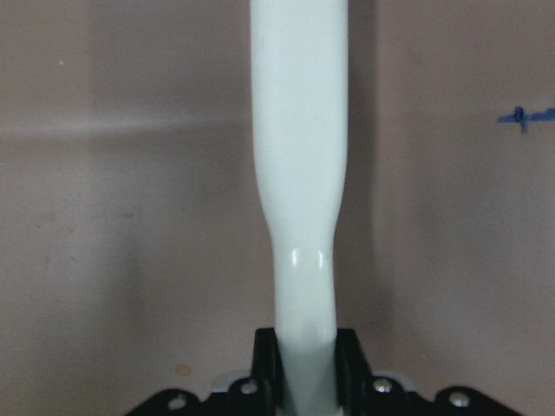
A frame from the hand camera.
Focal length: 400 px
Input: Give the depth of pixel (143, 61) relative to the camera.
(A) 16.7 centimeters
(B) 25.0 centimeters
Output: B
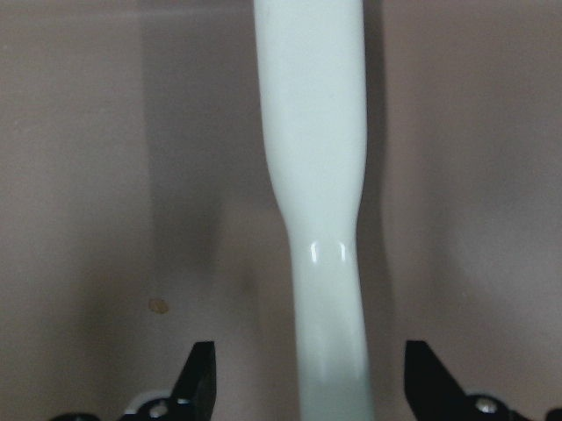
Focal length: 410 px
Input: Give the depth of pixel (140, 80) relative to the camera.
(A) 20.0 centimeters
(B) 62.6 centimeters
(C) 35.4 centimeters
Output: A
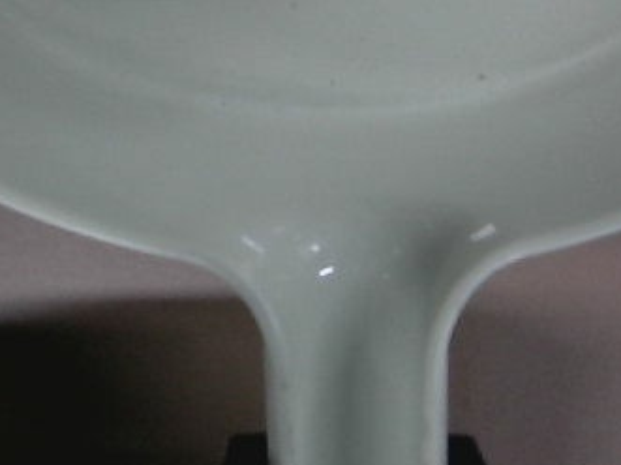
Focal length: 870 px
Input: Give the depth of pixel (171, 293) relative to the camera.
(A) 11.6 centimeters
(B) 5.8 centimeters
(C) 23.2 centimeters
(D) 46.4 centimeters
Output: C
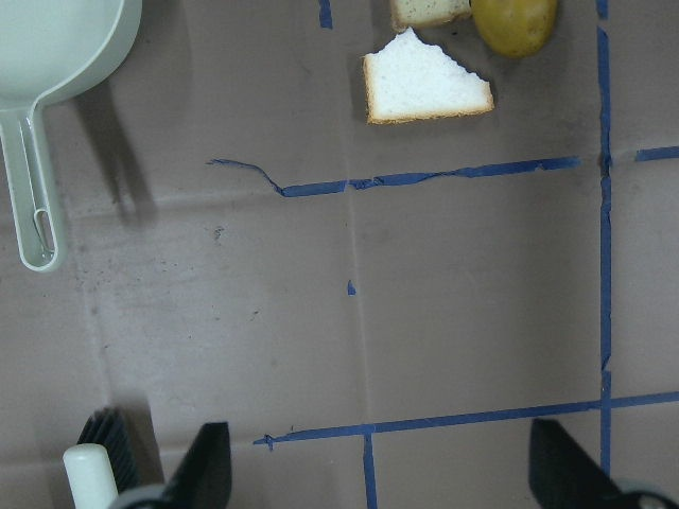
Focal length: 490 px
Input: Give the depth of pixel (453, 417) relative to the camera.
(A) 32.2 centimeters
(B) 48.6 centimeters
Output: B
